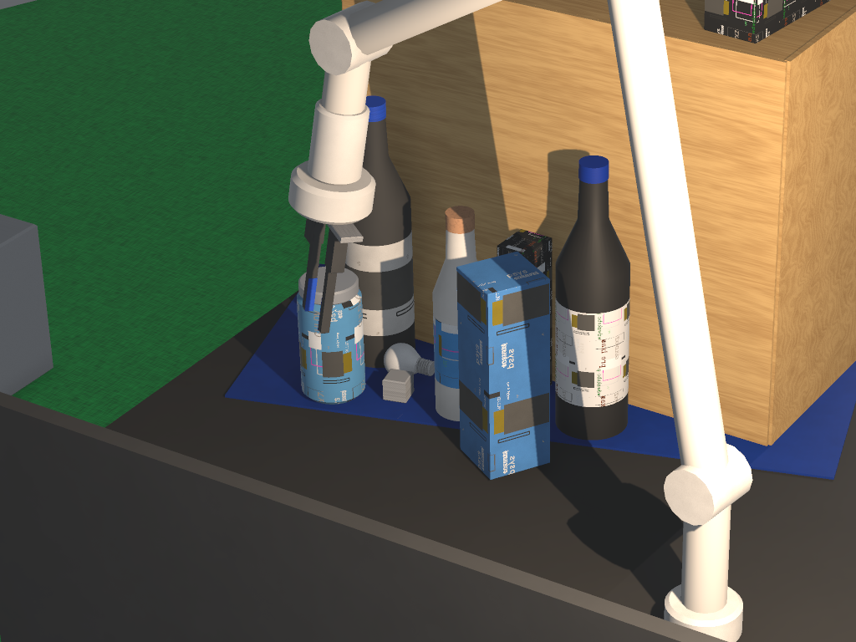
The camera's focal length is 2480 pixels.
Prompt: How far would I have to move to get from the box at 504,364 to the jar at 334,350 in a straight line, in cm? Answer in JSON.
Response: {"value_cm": 23}

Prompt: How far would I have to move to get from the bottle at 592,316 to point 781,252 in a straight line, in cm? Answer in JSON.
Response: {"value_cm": 20}

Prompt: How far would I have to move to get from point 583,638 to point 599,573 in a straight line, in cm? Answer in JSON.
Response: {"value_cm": 25}

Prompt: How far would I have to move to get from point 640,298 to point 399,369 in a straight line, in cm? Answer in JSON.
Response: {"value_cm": 28}

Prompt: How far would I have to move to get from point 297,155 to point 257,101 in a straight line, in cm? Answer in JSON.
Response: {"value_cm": 29}

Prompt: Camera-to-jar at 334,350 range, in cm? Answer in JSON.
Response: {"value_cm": 260}

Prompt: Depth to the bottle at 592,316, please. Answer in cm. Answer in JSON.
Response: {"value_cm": 250}

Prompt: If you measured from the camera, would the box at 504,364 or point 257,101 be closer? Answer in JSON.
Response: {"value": "box at 504,364"}

